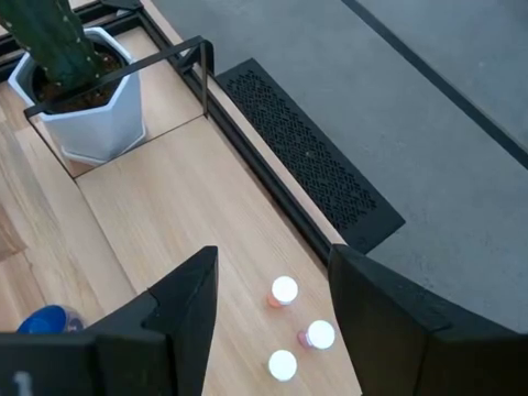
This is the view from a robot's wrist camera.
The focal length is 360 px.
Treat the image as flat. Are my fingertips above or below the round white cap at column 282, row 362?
Above
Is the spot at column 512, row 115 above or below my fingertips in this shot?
Above
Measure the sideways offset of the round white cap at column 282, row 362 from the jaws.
Right: 1.2 in
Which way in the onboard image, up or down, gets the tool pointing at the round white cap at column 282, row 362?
Down
